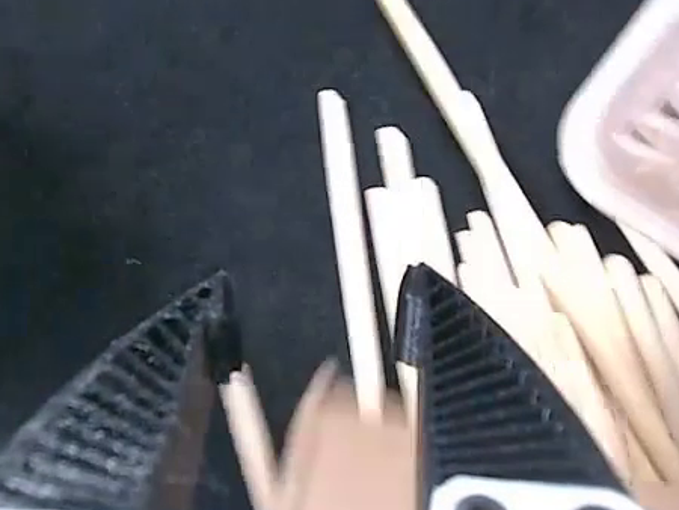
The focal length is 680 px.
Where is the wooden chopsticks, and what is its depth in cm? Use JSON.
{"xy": [415, 218], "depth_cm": 18.4}
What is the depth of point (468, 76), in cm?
19.2
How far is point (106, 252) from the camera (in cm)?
19.8
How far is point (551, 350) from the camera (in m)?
0.169
